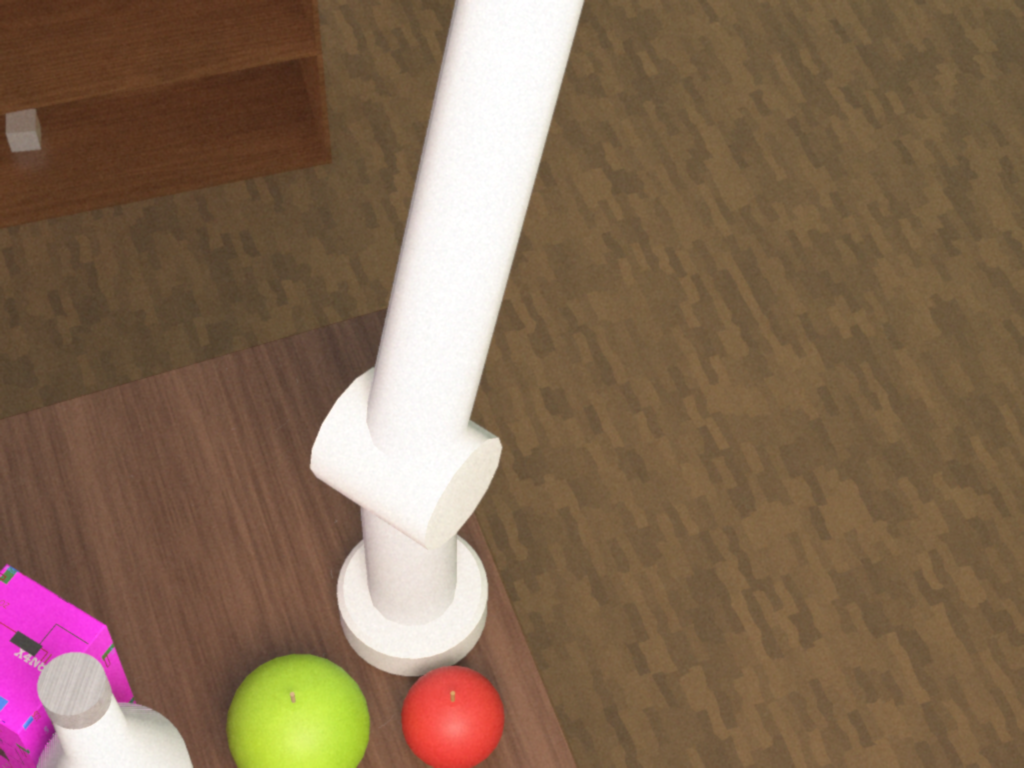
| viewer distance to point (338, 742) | 106cm |
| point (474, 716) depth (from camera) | 108cm |
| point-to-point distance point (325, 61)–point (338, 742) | 148cm |
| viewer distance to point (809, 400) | 214cm |
